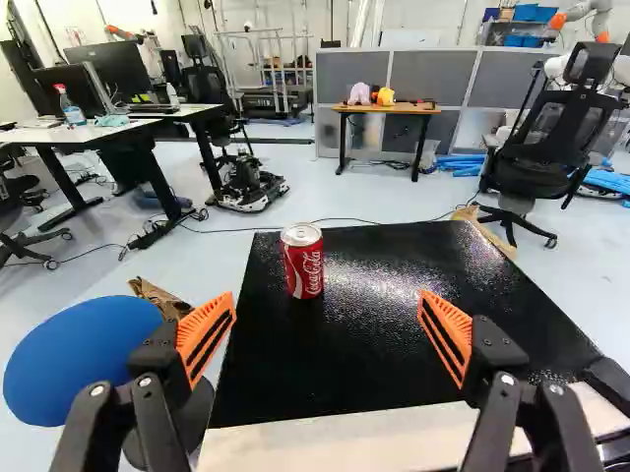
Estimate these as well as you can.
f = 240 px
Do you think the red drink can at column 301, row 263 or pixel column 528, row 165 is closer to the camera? The red drink can at column 301, row 263.
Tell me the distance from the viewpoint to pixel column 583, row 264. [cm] 155.0 cm.
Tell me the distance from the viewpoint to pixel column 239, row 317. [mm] 334 mm.
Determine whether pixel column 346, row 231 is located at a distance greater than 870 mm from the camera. No.
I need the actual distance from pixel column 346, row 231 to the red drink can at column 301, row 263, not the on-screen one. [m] 0.205 m.
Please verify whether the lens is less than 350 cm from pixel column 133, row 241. Yes.
